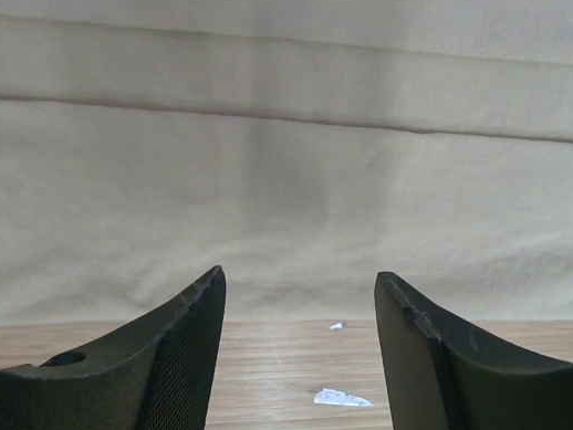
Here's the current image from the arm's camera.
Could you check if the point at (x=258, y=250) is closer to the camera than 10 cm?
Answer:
no
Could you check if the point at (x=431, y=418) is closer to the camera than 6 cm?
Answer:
no
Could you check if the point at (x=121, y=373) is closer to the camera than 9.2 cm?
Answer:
yes
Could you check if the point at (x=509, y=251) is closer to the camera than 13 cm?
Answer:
no
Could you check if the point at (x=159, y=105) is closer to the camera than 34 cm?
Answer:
yes
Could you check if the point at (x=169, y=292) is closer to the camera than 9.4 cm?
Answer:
no
